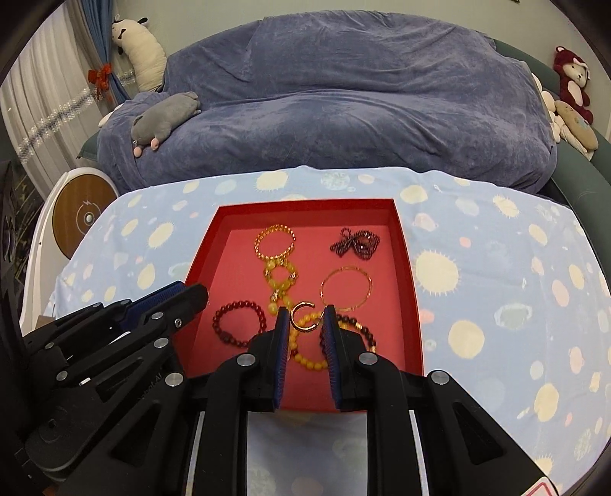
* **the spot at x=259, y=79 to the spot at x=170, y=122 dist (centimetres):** 50.5
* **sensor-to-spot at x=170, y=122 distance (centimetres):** 86.2
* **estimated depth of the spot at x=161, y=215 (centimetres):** 42.1
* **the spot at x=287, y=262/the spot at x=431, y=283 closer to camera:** spot at x=431, y=283
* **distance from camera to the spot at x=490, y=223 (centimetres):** 29.5
